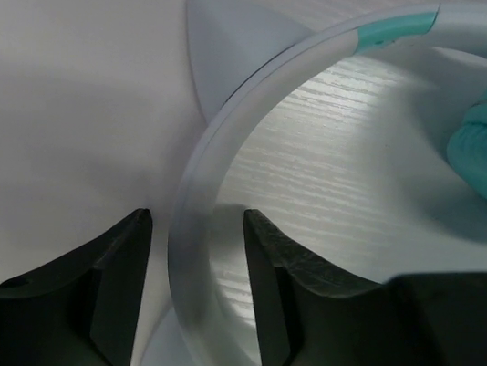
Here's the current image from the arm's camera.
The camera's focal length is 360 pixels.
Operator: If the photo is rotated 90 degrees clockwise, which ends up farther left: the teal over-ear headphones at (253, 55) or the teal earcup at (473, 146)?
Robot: the teal earcup
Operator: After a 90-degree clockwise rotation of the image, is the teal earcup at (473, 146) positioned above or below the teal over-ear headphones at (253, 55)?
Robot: below
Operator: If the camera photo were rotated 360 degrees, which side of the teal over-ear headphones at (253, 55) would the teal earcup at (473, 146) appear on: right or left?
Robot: right
